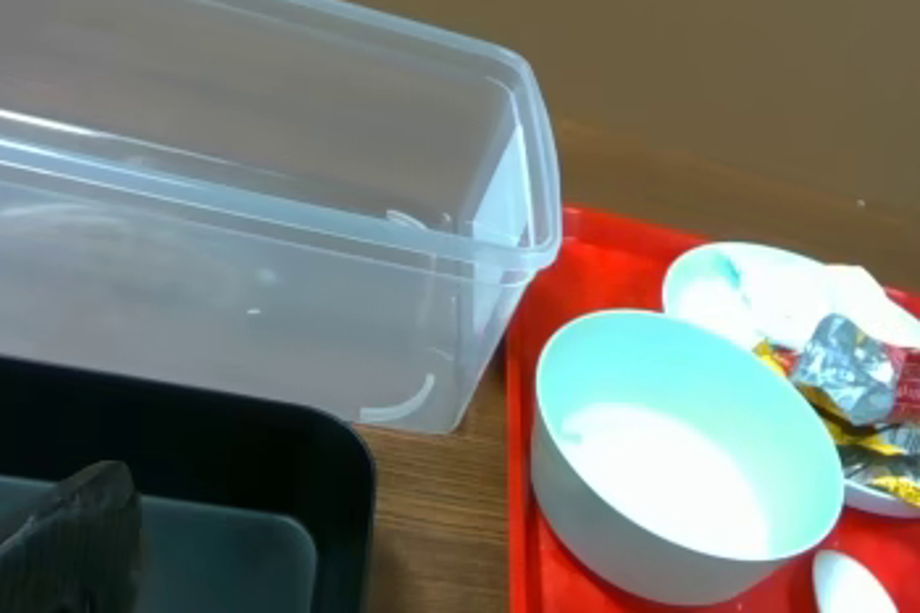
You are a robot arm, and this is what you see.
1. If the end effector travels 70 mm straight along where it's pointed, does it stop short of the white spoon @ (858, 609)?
Yes.
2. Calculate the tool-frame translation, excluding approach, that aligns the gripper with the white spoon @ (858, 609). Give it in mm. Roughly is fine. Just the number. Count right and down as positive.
[109, 198]
